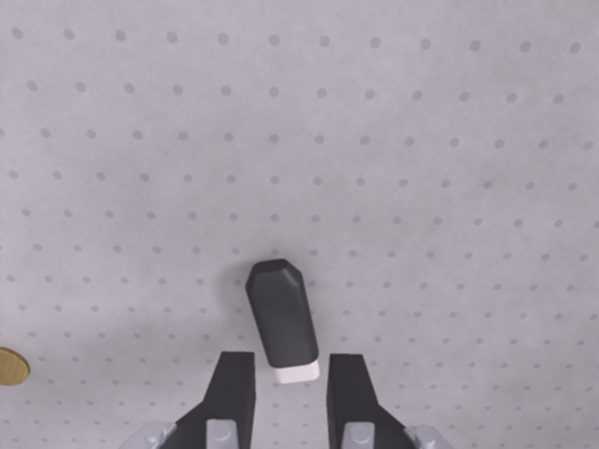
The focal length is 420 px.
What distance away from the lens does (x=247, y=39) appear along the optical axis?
10.6cm

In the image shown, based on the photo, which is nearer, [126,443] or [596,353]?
[126,443]

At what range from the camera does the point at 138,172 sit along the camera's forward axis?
12.4 centimetres

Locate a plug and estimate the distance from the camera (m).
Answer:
[284, 319], 0.138 m

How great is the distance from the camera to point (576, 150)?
4.76 inches

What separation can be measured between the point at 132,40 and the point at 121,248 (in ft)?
0.210

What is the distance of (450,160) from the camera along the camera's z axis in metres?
0.122

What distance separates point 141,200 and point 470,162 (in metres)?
0.099

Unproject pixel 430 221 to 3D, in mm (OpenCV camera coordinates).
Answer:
(41, -1, 132)

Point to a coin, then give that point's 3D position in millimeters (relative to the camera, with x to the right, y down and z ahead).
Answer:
(12, 367), at (-109, 55, 161)

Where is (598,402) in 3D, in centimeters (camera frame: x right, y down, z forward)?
(12.5, 7.4, 17.6)

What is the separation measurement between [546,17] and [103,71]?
0.112 m

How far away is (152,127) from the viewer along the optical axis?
11.7 centimetres

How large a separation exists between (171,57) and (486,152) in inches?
3.54

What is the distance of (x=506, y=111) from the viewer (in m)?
0.115

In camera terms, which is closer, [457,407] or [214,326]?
[214,326]

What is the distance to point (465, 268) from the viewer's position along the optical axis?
0.464 ft

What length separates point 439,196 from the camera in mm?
128

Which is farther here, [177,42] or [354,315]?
[354,315]
